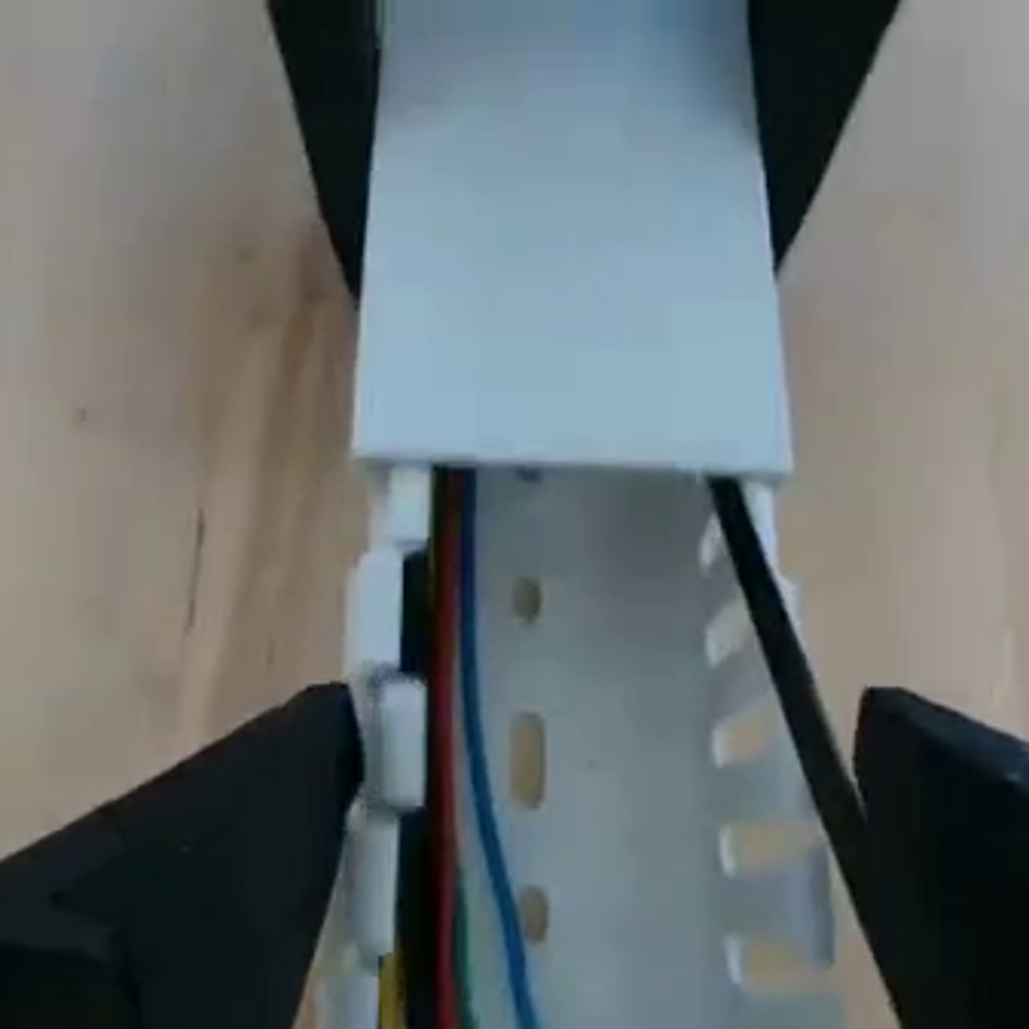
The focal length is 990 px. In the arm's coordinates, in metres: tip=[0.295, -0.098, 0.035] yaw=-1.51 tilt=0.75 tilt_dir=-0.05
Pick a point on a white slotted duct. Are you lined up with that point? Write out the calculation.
White slotted duct: at (645, 948)
Where the gripper would land if lowered vertically: (537, 780)
Error right in the picture ≈ 0.014 m
Error up in the picture ≈ -0.022 m
Picture right, in the arm's axes = (cos(yaw), sin(yaw)) = (cos(-1.51), sin(-1.51)) = (0.061, -0.998)
Picture up, in the arm's axes = (-sin(yaw), cos(yaw)) = (0.998, 0.061)
Move = error right · picture right + error up · picture up = 0.014 · (0.061, -0.998) + (-0.022) · (0.998, 0.061) = (-0.021, -0.015) m
New position = tip + move = (0.295, -0.098) + (-0.021, -0.015) = (0.274, -0.113) m
Length of the move = √((-0.021)² + (-0.015)²) = 0.026 m
Lined up (within 0.02 m)? 0.026 ≥ 0.02, so no
